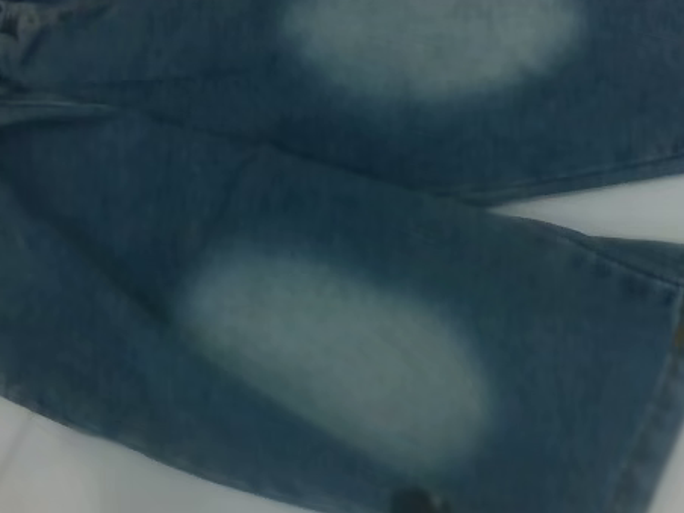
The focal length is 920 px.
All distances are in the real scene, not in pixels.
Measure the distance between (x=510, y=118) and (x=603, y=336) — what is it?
0.144m

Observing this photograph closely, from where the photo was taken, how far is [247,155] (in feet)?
1.772

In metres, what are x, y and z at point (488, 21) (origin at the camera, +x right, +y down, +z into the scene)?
(0.085, -0.137, 0.550)

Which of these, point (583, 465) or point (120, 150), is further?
point (120, 150)

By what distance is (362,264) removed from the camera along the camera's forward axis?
0.488 m

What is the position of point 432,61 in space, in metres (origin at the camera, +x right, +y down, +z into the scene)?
(0.053, -0.114, 0.550)

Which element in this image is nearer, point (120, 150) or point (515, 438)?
point (515, 438)

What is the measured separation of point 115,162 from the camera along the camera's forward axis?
1.863 feet

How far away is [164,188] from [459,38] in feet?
0.639

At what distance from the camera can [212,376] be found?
1.588 ft

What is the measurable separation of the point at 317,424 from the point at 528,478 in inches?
4.21

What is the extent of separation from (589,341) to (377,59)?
0.731 ft

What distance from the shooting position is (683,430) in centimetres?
41.7

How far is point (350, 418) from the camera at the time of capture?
456 millimetres

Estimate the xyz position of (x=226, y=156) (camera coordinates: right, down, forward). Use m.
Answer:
(-0.068, -0.059, 0.546)

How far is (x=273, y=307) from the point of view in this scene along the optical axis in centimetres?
49.5

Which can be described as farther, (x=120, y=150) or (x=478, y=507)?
(x=120, y=150)

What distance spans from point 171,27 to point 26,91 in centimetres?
10.5

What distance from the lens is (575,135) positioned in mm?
503

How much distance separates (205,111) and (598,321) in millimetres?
278

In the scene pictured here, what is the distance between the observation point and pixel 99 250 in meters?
0.541
